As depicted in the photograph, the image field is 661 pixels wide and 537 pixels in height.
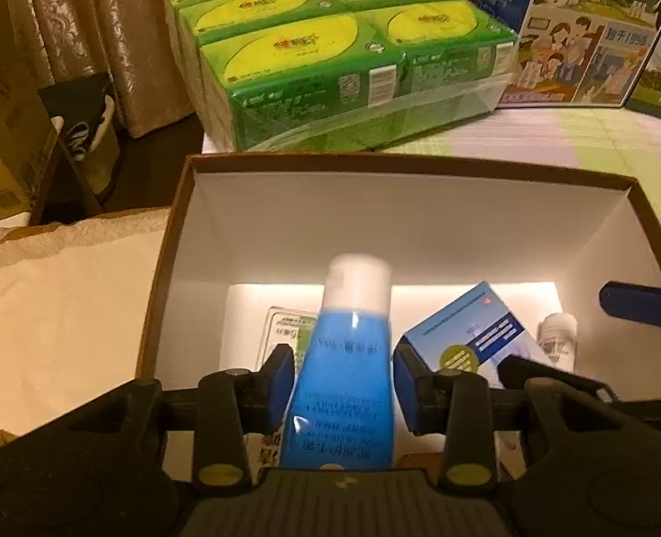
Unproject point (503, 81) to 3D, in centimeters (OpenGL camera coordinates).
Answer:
(16.0, 17.2, -34.1)

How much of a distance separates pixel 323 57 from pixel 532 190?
0.164 meters

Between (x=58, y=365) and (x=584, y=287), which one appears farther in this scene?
(x=58, y=365)

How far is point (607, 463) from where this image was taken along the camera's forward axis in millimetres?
54

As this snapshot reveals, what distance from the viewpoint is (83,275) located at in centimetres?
59.1

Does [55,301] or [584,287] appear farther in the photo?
[55,301]

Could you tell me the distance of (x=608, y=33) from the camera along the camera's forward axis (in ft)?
1.053

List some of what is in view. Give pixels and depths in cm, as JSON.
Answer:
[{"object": "blue tube", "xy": [346, 384], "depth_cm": 13.5}, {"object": "brown storage box", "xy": [647, 225], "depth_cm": 18.6}]

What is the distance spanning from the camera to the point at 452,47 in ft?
0.949

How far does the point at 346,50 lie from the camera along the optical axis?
272 mm

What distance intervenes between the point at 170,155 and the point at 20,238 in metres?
0.813

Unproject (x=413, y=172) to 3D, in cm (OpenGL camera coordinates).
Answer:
(3.9, 4.6, -19.6)

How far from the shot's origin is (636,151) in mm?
384

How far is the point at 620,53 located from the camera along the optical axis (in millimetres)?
347

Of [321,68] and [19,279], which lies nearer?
[321,68]

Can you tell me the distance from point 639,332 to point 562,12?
298mm

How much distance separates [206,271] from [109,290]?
457mm

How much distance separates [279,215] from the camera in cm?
21.9
